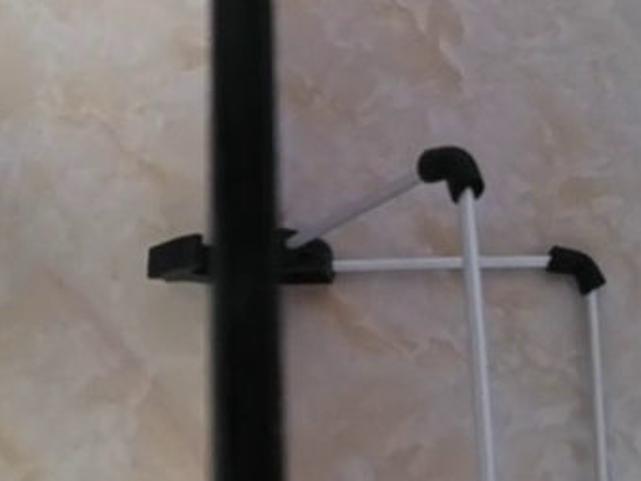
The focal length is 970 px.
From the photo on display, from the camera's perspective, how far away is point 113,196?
1.358 feet

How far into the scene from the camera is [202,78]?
1.404 ft

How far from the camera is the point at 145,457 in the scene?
0.382 m

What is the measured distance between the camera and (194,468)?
0.381 metres

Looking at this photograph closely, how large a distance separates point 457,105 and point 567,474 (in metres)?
0.160

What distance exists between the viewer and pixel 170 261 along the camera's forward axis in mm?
383

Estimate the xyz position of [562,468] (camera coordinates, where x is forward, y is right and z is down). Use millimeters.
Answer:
(374, 95, 89)

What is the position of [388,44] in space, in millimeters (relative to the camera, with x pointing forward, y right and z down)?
(427, 31, -87)

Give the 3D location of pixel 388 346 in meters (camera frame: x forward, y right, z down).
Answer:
(0.390, 0.028, 0.043)

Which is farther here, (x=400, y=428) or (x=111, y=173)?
(x=111, y=173)

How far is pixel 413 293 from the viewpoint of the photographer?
0.396m

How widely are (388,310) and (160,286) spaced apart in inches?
3.74

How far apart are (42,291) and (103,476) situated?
3.27 inches

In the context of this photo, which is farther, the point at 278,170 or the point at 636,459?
the point at 278,170

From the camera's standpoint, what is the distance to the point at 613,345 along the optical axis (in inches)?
15.19

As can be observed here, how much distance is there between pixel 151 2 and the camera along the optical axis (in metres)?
0.440

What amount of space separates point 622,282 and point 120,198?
0.214 m

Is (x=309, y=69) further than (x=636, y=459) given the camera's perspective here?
Yes

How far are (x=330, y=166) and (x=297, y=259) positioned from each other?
1.89 inches

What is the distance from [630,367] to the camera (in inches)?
15.08

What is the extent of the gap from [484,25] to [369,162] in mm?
83
